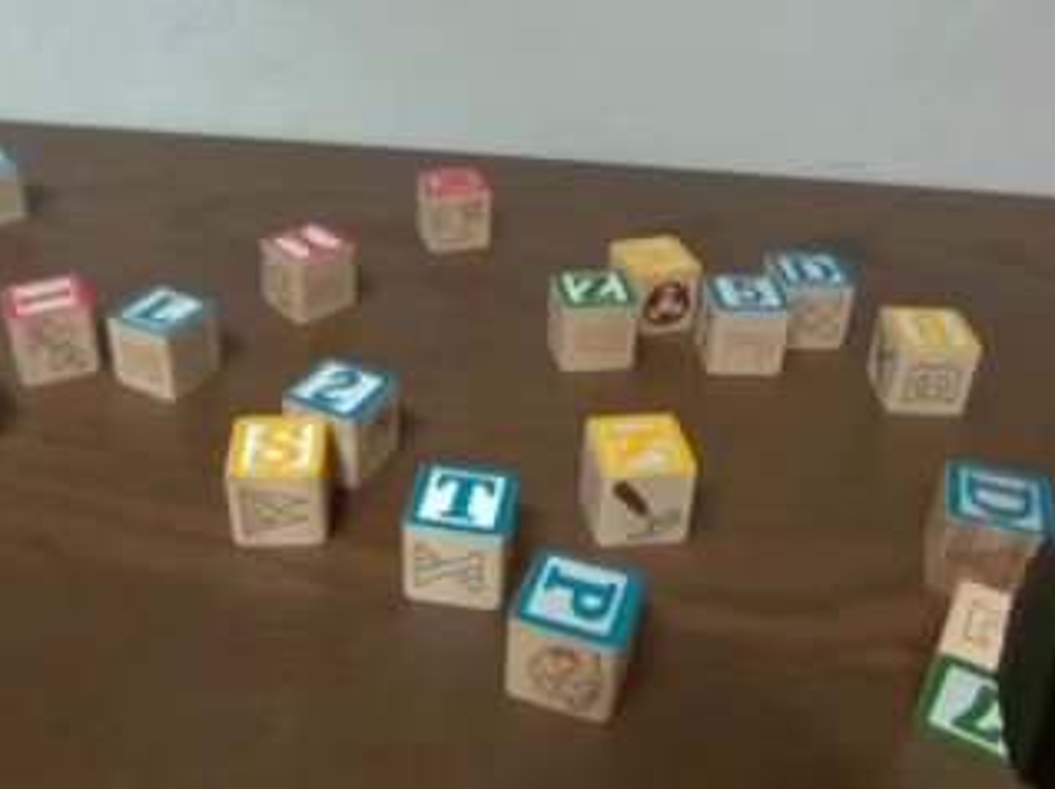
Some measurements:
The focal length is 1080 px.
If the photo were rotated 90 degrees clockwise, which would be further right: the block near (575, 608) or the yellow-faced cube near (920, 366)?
The yellow-faced cube

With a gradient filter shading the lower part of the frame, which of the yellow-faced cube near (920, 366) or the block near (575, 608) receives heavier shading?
The block

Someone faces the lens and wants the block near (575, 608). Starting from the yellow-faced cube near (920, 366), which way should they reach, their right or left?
Right

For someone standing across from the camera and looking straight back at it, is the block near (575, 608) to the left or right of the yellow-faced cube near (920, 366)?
Right

